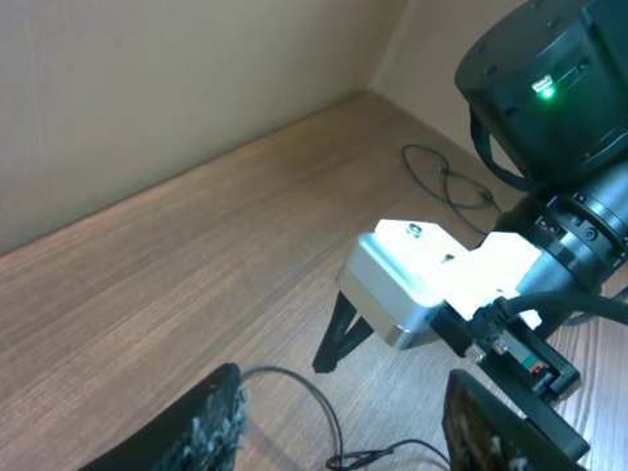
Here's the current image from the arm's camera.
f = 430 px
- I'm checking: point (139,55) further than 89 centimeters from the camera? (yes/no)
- No.
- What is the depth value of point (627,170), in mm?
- Approximately 179 millimeters.
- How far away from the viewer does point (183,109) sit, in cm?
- Approximately 55.7 centimeters.
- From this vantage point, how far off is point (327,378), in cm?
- Approximately 46.9 centimeters.
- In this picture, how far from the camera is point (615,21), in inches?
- Approximately 5.7 inches.
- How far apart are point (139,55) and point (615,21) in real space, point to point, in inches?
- Approximately 17.1 inches.
